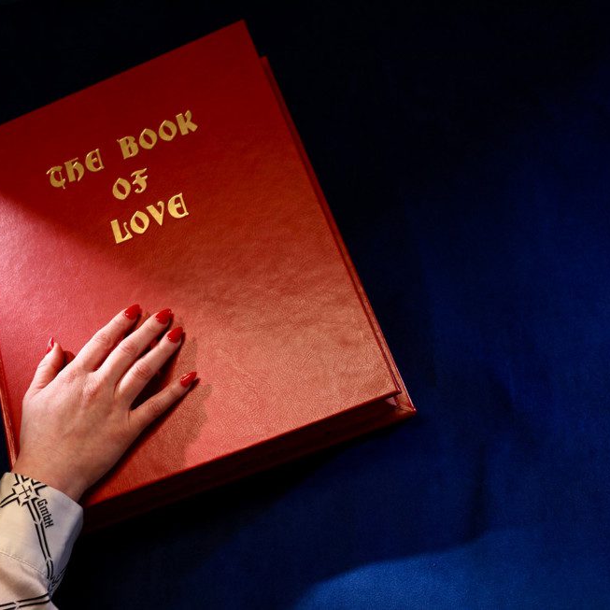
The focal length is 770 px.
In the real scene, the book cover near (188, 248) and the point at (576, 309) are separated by 31 cm, point to point.
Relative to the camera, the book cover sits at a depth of 63 cm.
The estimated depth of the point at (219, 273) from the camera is 62 cm.
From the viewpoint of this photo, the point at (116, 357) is 60 cm away.
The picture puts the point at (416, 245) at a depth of 67 cm.
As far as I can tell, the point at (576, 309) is 62 cm from the camera.
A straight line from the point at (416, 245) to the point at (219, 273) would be 18 cm long.
